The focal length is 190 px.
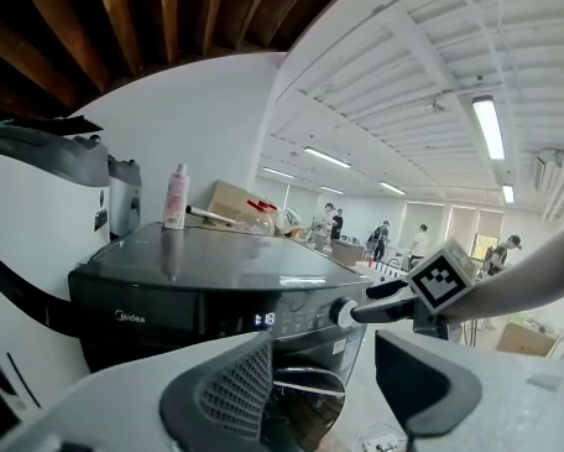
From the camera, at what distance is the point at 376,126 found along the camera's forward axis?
262.7 cm

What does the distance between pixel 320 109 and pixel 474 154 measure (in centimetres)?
266.3

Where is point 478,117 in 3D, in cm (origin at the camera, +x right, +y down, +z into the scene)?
(174.5, -111.4, 103.4)

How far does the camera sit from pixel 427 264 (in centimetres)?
18.6

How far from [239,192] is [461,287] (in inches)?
65.33

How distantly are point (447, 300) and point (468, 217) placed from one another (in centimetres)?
558.7

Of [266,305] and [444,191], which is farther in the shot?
[444,191]

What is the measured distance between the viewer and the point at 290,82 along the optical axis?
1897 mm

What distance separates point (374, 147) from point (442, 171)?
171.2 centimetres

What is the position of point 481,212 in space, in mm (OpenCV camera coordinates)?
(5117, -495, 3177)

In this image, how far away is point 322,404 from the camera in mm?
320

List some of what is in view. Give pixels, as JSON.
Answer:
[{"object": "dial", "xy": [345, 315]}]

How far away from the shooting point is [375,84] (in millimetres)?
1738

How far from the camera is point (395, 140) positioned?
2.81m

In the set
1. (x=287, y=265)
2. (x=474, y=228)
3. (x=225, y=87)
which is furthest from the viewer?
(x=474, y=228)

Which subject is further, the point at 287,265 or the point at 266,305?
the point at 287,265

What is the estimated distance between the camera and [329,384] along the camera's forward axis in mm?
331

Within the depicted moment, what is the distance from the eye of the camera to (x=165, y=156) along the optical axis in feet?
4.66
